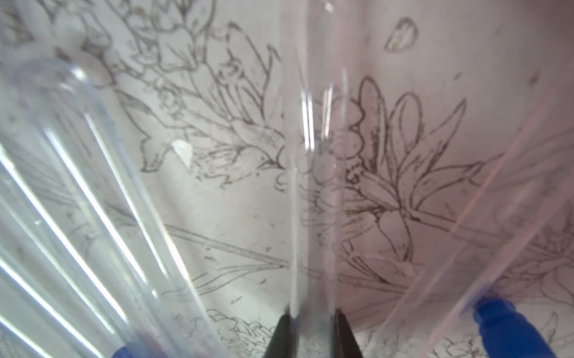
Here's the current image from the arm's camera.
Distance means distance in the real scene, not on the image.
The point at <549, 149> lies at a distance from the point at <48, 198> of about 13.6 centimeters.
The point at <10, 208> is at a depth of 8.6 centimeters.
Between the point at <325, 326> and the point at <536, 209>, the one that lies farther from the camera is the point at <325, 326>.
